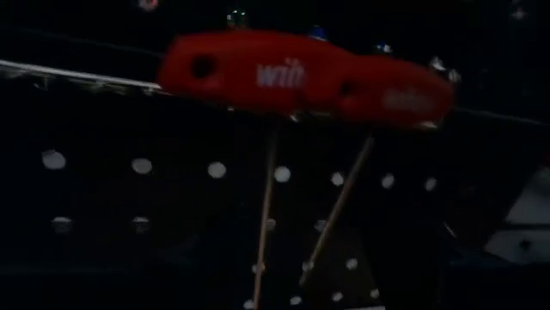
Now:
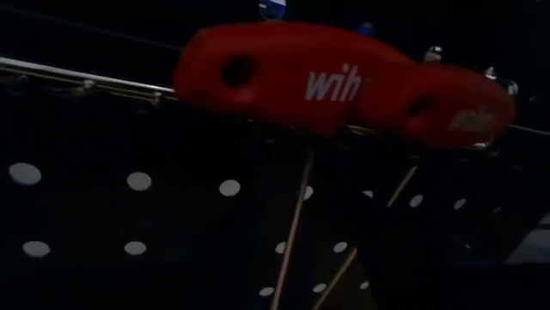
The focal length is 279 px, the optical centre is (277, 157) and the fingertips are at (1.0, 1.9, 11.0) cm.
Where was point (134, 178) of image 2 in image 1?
[137, 163]
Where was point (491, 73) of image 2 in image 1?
[442, 65]
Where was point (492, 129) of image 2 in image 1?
[431, 110]
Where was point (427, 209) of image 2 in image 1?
[401, 189]
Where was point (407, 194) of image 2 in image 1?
[376, 174]
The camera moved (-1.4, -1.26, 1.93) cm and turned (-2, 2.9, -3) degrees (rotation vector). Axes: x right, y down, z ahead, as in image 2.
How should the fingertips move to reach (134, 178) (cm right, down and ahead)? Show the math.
Match in image 1: (137, 163)
Lens distortion: small
With the camera's turn undone = (137, 163) rotated by (2, -2.9, 3) degrees = (119, 145)
Shift in y = 145 − 178 = -33 px
Pixels from centre = 145 − 157 = -12 px
Depth = (focal length × move down − pixels from centre × move ahead) / shift = (279 × (-1.26) − (-12) × 1.93) / (-33) = (-351.54 − (-23.16)) / (-33) = -328.38 / (-33) = 10.0 cm
Right of the camera = (x − centre x) × depth / focal length = (134 − 277) × 10.0 / 279 = -5.1 cm
Down from the camera = (y − centre y) × depth / focal length = (178 − 157) × 10.0 / 279 = 0.8 cm
From the fingertips = (right, down, depth) − fingertips = (-5.1, 0.8, 10.0) − (1.0, 1.9, 11.0) = (-6.1, -1.1, -1.0) cm
If I closed now, would that point be between the fingertips? no
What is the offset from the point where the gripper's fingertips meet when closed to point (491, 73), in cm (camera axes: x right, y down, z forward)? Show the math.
Match in image 1: (442, 65)
Lens distortion: small
With the camera's turn undone = (442, 65) rotated by (2, -2.9, 3) degrees = (430, 65)
Shift in x = 430 − 491 = -61 px
Pixels from centre = 430 − 277 = 153 px
Depth = (focal length × move right − pixels from centre × move ahead) / shift = (279 × (-1.4) − 153 × 1.93) / (-61) = (-390.6 − 295.29) / (-61) = -685.89 / (-61) = 11.2 cm
Right of the camera = (x − centre x) × depth / focal length = (491 − 277) × 11.2 / 279 = 8.6 cm
Down from the camera = (y − centre y) × depth / focal length = (73 − 157) × 11.2 / 279 = -3.4 cm
From the fingertips = (right, down, depth) − fingertips = (8.6, -3.4, 11.2) − (1.0, 1.9, 11.0) = (7.6, -5.3, 0.2) cm
If I closed now, would that point be between the fingertips? no
